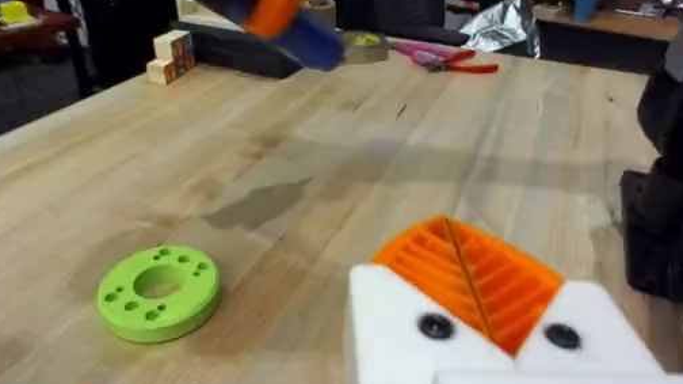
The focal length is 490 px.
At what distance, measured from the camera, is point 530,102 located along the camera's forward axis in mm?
742

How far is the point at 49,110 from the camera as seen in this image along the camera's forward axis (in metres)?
2.423

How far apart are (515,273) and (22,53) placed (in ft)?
12.294

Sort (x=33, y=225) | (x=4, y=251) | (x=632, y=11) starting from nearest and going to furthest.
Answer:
(x=4, y=251) < (x=33, y=225) < (x=632, y=11)

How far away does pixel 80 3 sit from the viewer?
183.5 centimetres

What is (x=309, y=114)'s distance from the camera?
67.8 centimetres

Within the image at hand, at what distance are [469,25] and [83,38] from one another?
1561 millimetres

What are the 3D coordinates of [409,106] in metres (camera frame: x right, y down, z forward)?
(0.098, -0.122, 0.712)

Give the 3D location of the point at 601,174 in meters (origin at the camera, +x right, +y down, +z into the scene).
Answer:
(0.295, -0.020, 0.571)

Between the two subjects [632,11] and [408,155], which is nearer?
[408,155]

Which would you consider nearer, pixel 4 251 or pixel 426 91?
pixel 4 251

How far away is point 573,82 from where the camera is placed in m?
0.821

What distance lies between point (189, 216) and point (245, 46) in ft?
1.287

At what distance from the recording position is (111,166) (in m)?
0.545

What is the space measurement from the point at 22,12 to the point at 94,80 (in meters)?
0.767

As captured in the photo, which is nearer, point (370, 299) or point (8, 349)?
point (370, 299)

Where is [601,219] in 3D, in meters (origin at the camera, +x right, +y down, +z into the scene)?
(0.257, 0.027, 0.496)

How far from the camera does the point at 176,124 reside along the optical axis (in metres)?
0.640

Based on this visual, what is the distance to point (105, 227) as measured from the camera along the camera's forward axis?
0.454 metres

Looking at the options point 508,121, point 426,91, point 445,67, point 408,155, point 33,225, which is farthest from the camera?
point 445,67

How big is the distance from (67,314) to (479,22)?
1481 mm

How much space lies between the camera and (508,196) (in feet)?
1.721

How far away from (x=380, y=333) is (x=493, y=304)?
3.4 centimetres
